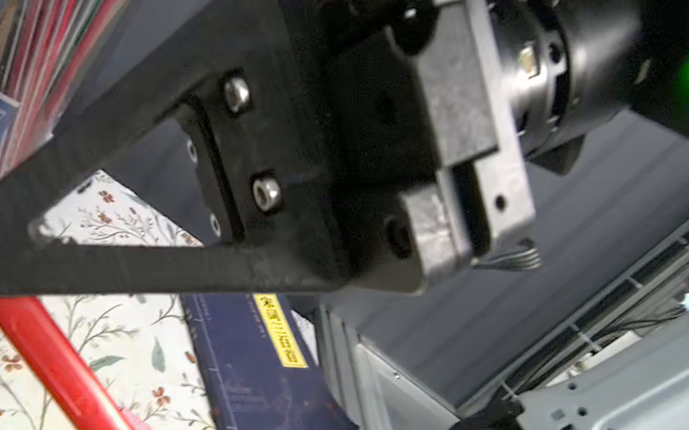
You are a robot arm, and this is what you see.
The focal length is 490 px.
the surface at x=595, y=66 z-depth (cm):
15
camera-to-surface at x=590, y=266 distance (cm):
69
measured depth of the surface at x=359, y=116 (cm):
10
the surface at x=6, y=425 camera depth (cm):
23
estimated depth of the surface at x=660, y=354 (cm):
35
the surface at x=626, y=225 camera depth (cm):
67
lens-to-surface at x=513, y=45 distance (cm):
13
